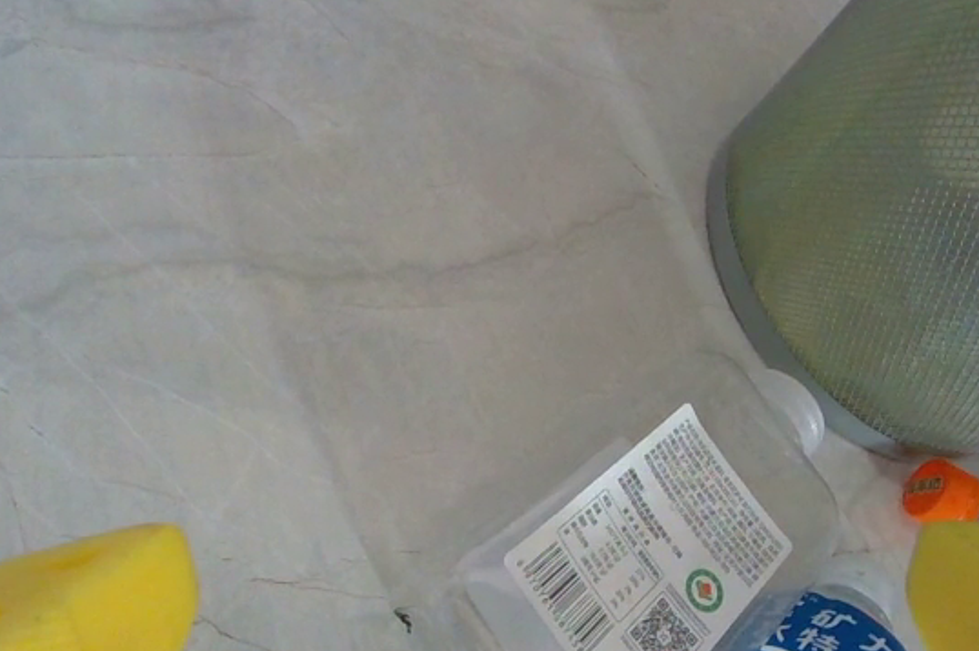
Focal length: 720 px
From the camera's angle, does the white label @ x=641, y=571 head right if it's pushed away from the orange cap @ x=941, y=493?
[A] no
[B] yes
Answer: A
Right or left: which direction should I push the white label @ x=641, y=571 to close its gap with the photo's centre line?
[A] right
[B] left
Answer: B
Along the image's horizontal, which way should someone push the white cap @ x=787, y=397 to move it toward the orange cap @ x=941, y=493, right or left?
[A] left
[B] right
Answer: B
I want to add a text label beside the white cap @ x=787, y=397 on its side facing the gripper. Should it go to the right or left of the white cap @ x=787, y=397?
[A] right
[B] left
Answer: B
